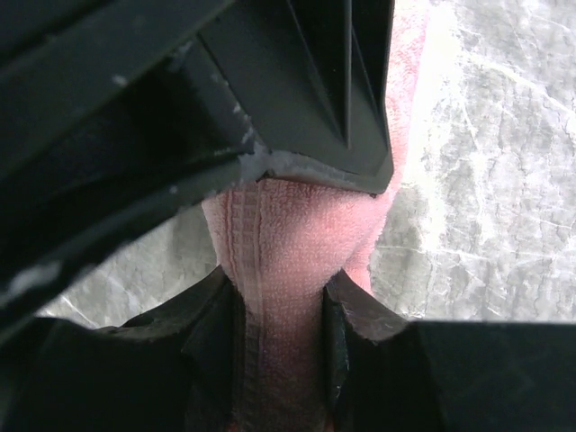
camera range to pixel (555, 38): 162 mm.
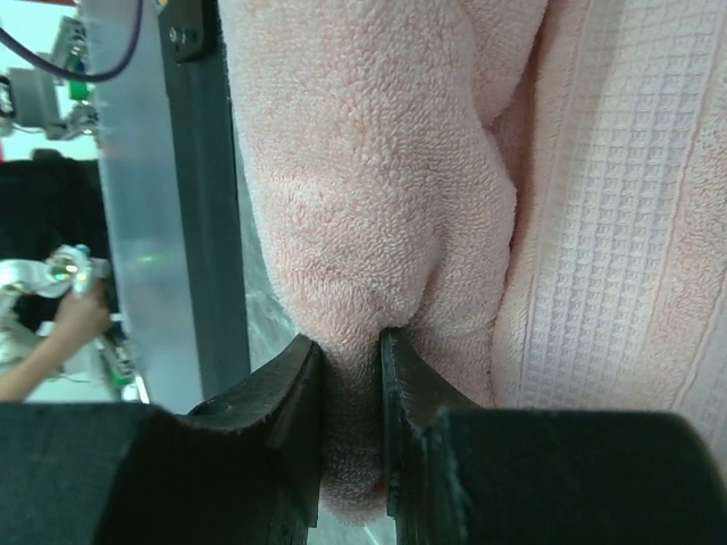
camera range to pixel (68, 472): 31 mm.
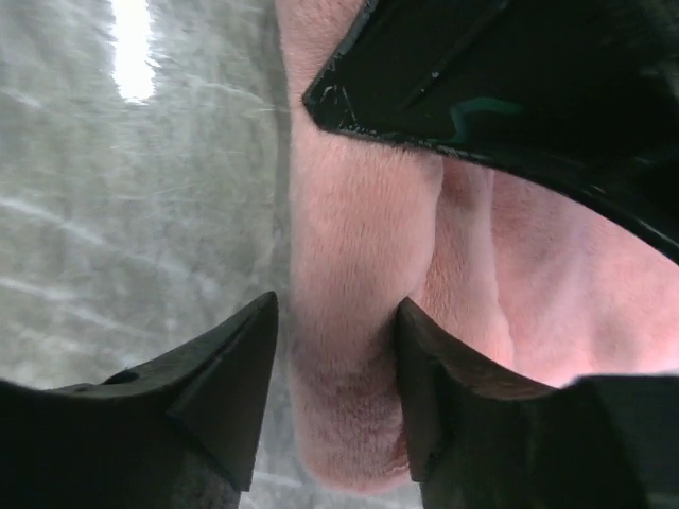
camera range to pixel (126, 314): 163 mm.
